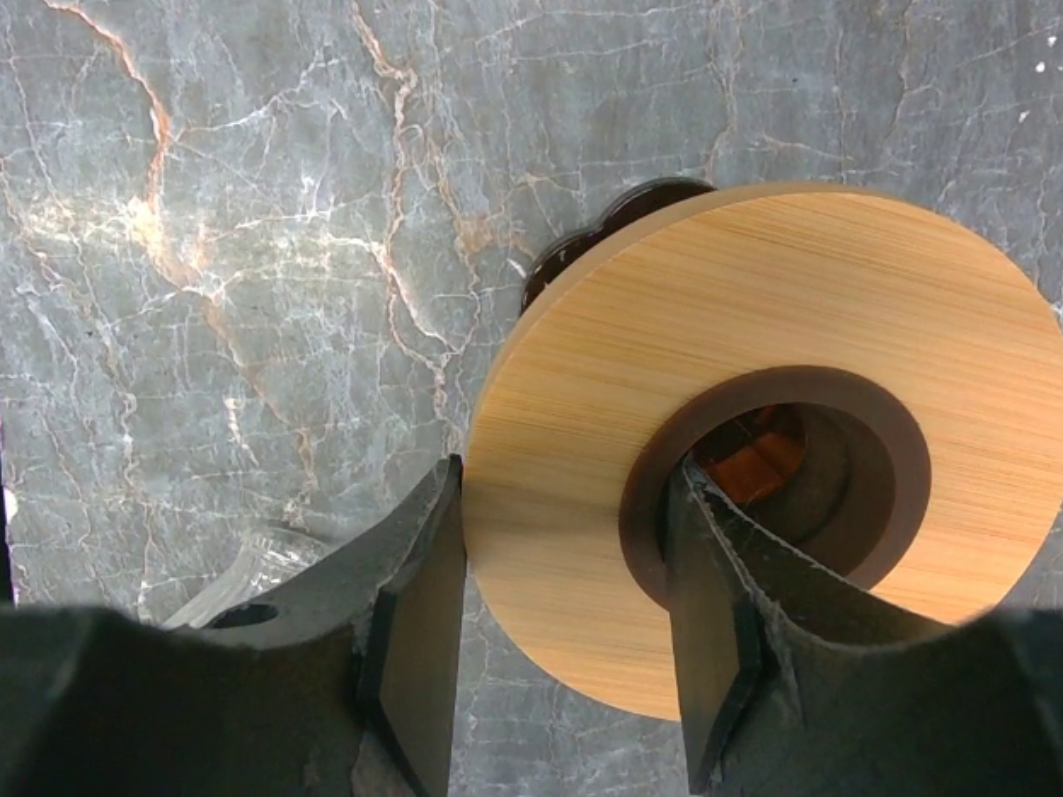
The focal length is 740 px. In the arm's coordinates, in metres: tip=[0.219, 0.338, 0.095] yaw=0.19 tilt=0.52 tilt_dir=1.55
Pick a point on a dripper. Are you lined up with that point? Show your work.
Dripper: at (752, 460)
Where the gripper would land: (569, 473)
Error right in the picture ≈ 0.041 m
Error up in the picture ≈ -0.003 m
Picture right, in the arm's axes = (cos(yaw), sin(yaw)) = (cos(0.19), sin(0.19)) = (0.982, 0.189)
Picture up, in the arm's axes = (-sin(yaw), cos(yaw)) = (-0.189, 0.982)
Move = error right × picture right + error up × picture up = 0.041 × (0.982, 0.189) + (-0.003) × (-0.189, 0.982) = (0.041, 0.005) m
New position = tip + move = (0.219, 0.338) + (0.041, 0.005) = (0.260, 0.343) m
Length of the move = √(0.041² + 0.005²) = 0.041 m
Lined up (within 0.02 m)? 0.041 ≥ 0.02, so no
